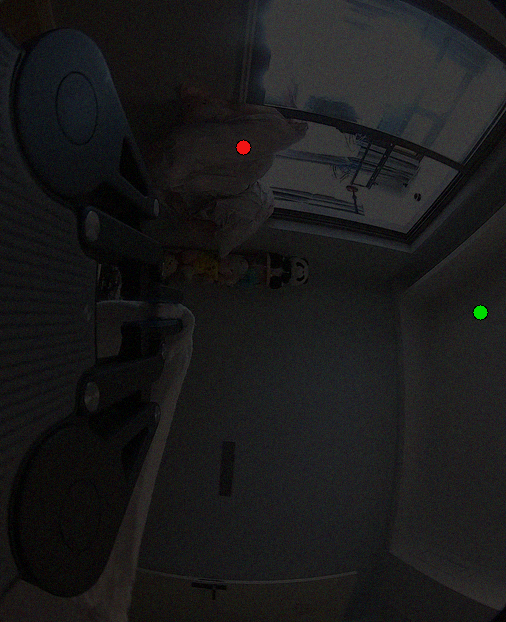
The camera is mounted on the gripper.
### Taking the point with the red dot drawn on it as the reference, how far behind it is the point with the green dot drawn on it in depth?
0.60 m

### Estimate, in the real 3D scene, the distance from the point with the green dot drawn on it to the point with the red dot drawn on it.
2.02 m

